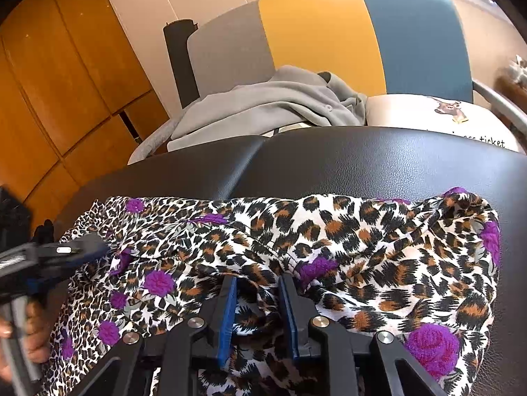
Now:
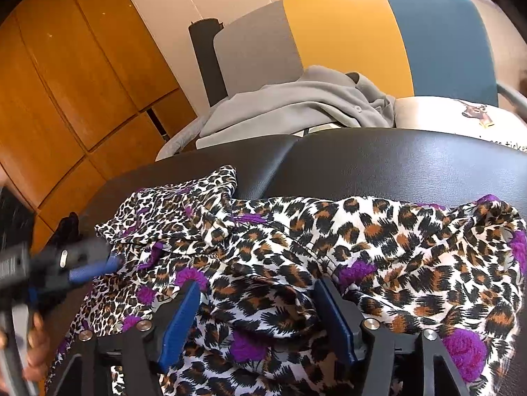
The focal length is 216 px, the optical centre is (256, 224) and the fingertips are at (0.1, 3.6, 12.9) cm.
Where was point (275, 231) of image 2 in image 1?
[236, 231]
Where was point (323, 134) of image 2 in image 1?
[291, 134]
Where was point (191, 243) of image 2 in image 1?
[157, 246]
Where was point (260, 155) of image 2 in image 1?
[227, 157]
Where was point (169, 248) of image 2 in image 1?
[137, 253]
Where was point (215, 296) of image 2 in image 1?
[181, 297]
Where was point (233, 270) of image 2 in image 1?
[198, 271]
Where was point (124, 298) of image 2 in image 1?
[99, 304]
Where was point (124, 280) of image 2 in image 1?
[98, 286]
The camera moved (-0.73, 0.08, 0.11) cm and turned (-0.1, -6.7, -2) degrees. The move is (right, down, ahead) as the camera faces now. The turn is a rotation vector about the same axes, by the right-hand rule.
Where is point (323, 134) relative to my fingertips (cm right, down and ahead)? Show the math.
Match in image 1: (291, 134)
Lens distortion: too large to triangulate
Estimated depth ≈ 27.0 cm
Right of the camera ≈ 9.2 cm
Down from the camera ≈ -12.4 cm
Offset = (right, down, depth) - fingertips = (9.2, -12.4, 27.0) - (0.1, 3.6, 12.9) = (9.1, -16.0, 14.1) cm
Would the fingertips close on that exact spot? no
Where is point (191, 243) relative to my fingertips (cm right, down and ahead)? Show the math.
Match in image 1: (157, 246)
Lens distortion: small
Without the rotation = (157, 246) rotated by (0.1, 6.7, 2) degrees = (185, 242)
Parallax in x = 185 - 191 = -6 px, too small to triangulate
Estimated depth ≈ 16.8 cm
Right of the camera = (x - centre x) × depth / focal length = (191 - 256) × 16.8 / 216 = -5.1 cm
Down from the camera = (y - centre y) × depth / focal length = (243 - 224) × 16.8 / 216 = 1.5 cm
Offset = (right, down, depth) - fingertips = (-5.1, 1.5, 16.8) - (0.1, 3.6, 12.9) = (-5.2, -2.1, 3.9) cm
Would the fingertips close on that exact spot? no
